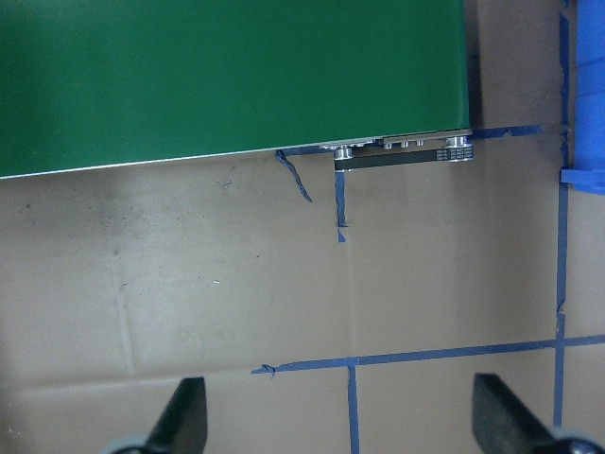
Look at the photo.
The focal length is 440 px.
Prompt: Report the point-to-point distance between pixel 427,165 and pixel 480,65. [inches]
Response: 4.4 inches

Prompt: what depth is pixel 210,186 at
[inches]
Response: 18.2 inches

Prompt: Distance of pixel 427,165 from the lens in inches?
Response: 18.2 inches

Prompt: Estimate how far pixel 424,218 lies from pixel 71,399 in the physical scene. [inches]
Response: 17.6 inches

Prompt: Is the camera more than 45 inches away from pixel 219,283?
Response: no

